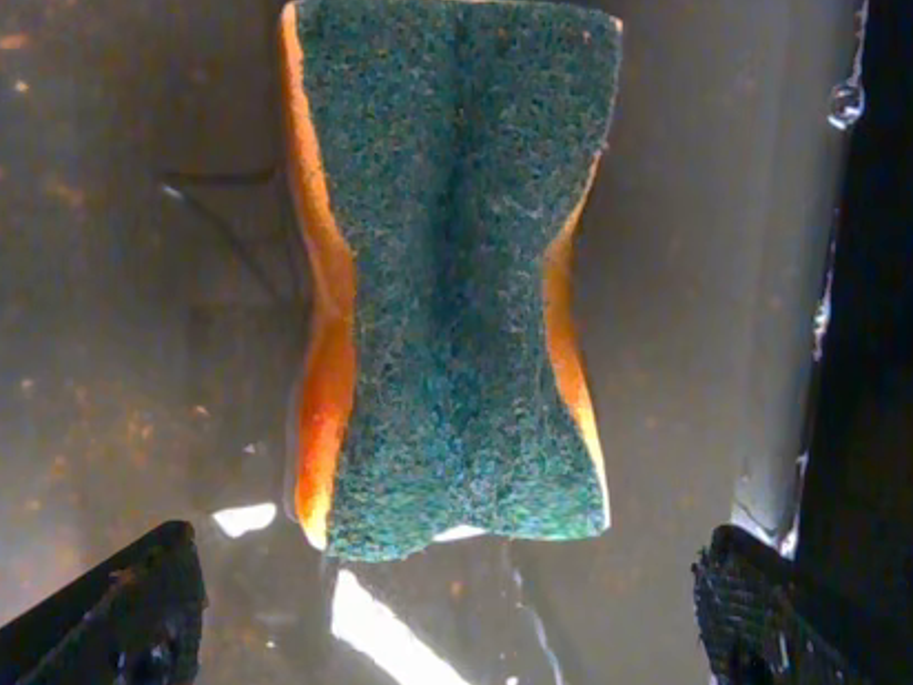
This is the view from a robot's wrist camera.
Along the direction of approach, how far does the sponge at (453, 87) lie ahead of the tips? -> 3.9 cm
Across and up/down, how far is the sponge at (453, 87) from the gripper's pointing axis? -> 0.1 cm to the right / 5.5 cm up
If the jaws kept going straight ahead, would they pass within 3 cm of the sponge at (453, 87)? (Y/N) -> N
